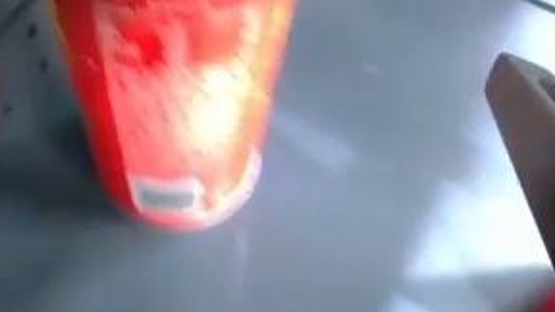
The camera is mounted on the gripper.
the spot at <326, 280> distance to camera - 242 millimetres
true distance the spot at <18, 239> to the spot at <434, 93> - 184 millimetres
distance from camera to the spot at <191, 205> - 215 millimetres
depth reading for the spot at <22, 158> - 239 millimetres
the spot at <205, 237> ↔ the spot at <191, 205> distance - 29 millimetres
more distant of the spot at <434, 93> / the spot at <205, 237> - the spot at <434, 93>
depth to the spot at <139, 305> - 226 millimetres
